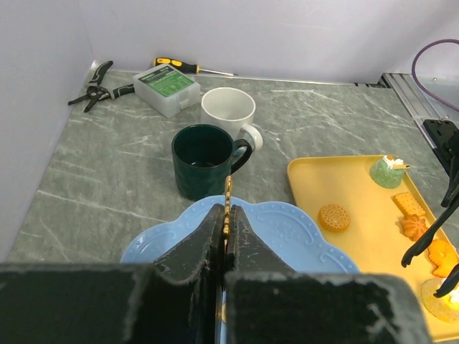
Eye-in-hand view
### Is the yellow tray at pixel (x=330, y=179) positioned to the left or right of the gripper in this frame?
Right

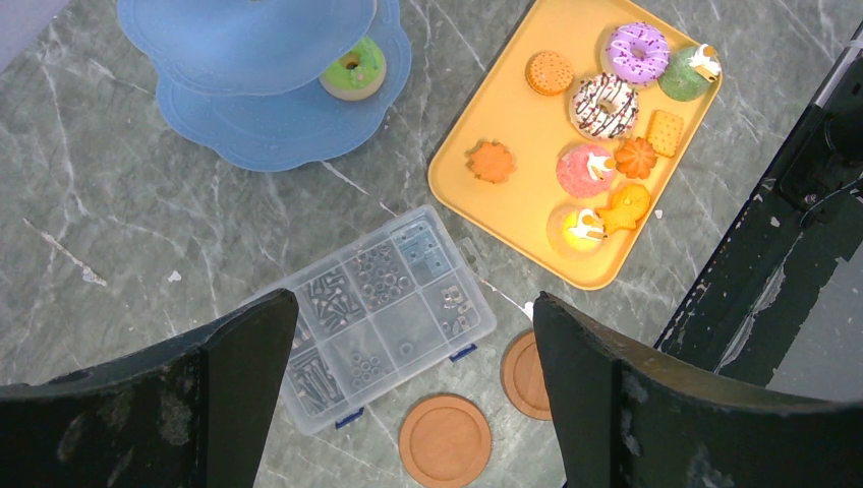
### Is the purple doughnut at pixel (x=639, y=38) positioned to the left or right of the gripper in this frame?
Right

